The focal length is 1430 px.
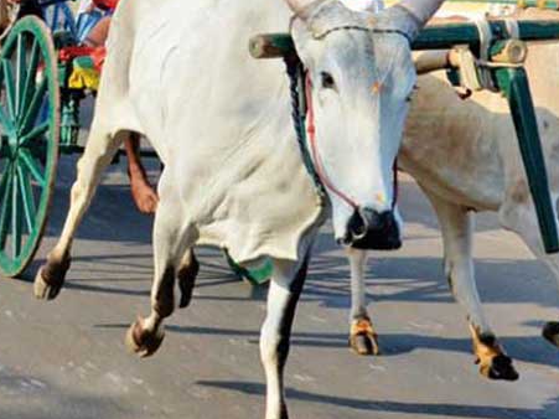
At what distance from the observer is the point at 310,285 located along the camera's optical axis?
26.2 feet

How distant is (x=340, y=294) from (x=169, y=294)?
247cm

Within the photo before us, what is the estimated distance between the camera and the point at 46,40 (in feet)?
22.2

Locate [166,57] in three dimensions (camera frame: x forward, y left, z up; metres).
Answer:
(5.74, 0.45, 0.61)

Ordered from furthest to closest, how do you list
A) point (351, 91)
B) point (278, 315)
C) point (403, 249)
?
point (403, 249) > point (278, 315) > point (351, 91)

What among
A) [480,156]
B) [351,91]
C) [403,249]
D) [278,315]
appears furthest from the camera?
[403,249]

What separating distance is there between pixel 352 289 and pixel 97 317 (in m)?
1.24

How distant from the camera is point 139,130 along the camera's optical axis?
623 centimetres

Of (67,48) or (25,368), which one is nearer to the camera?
(25,368)

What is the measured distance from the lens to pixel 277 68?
5.12m

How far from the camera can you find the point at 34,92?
706 centimetres

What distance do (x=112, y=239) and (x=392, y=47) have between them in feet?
14.3

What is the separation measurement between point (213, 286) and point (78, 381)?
1982mm

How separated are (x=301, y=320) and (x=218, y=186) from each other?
2.13 m

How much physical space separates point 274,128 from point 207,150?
0.32 metres

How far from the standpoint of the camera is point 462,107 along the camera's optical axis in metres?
6.46

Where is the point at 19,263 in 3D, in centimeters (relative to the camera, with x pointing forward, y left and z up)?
(699, 128, -27)

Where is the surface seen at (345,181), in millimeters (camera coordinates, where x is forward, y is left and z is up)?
(4421, -202, 86)

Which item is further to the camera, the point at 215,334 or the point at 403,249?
the point at 403,249

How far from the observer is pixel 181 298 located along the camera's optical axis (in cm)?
656

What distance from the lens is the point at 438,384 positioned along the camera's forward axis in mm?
6293

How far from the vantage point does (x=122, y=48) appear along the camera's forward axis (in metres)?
6.44
